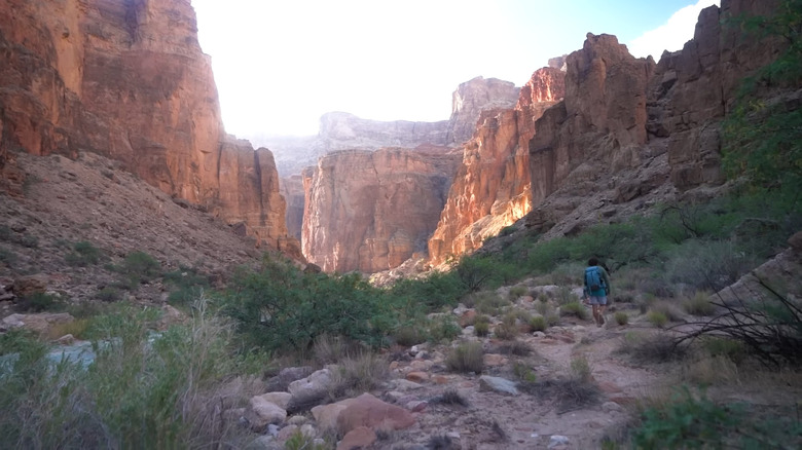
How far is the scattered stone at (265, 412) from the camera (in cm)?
376.0
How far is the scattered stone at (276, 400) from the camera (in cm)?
427.3
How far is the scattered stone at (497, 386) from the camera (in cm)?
449.6
